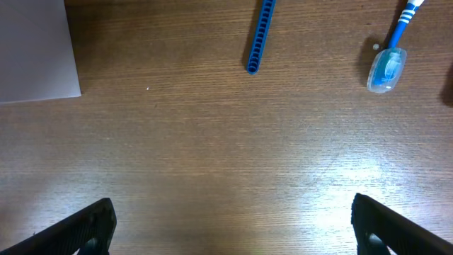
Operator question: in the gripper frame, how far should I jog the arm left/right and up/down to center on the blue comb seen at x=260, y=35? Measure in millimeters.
The gripper should go 32mm to the right and 60mm up.

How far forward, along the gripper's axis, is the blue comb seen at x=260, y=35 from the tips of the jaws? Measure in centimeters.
15.6cm along the approach axis.

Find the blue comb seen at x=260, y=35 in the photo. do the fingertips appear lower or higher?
The fingertips are lower in the photo.

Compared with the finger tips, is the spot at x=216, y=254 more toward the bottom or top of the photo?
The spot at x=216, y=254 is closer to the bottom edge than the finger tips.

